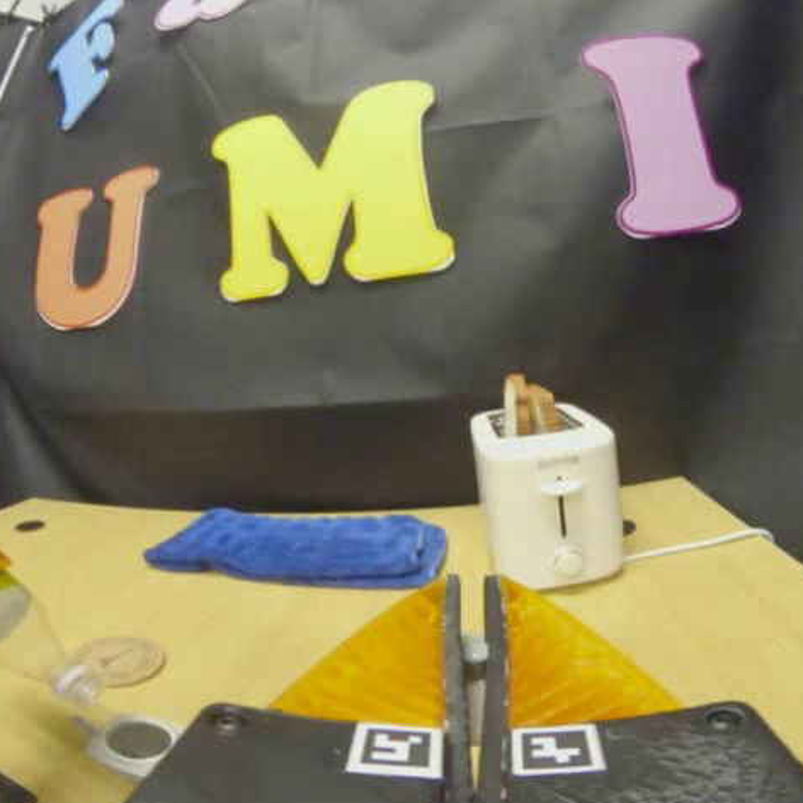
### Would tapping the white toaster from the right move it closer to the middle of the image?
yes

### In a top-bottom mirrored copy of this photo, which side shows the white toaster, right or left?
right

